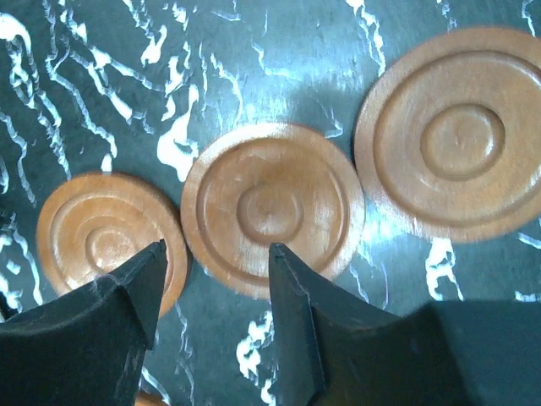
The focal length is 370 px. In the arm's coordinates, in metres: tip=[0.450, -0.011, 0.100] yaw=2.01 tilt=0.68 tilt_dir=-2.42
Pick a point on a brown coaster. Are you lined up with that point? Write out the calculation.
Brown coaster: pixel (473, 128)
Spot straight below the gripper: (247, 207)
Gap right in the picture ≈ 0.120 m
Gap up in the picture ≈ 0.048 m
Picture right, in the arm's axes = (cos(yaw), sin(yaw)) = (cos(2.01), sin(2.01)) = (-0.425, 0.905)
Picture up, in the arm's axes = (-sin(yaw), cos(yaw)) = (-0.905, -0.425)
Move = gap right · picture right + gap up · picture up = 0.120 · (-0.425, 0.905) + 0.048 · (-0.905, -0.425) = (-0.094, 0.088) m
Goal = tip + move = (0.450, -0.011) + (-0.094, 0.088) = (0.356, 0.077) m
Length of the move = √((-0.094)² + 0.088²) = 0.129 m
Lined up (within 0.02 m)? 0.129 ≥ 0.02, so no
